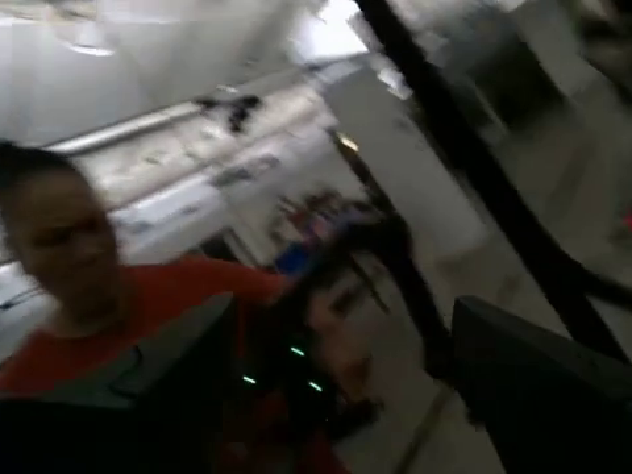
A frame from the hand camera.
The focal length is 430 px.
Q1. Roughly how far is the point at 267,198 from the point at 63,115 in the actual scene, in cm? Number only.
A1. 155.7

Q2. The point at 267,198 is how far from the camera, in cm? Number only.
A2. 353.1

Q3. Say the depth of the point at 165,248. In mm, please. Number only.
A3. 3205

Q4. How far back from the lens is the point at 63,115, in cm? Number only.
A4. 251.8

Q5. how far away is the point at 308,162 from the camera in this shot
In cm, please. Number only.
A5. 370.5

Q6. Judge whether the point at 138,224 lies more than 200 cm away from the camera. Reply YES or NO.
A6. YES

